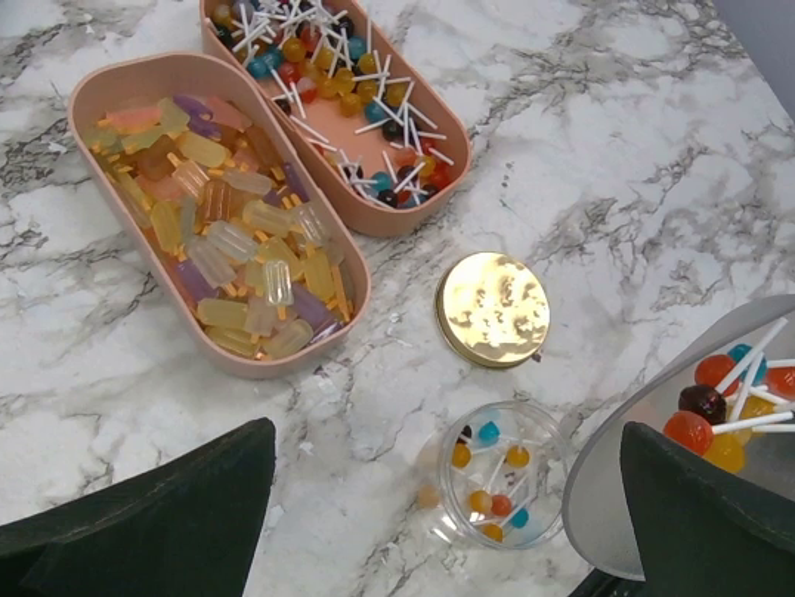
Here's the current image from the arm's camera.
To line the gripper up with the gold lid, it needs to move 20 mm to the right.
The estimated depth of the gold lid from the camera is 404 mm.
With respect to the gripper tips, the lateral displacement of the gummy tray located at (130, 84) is 185 mm to the left.
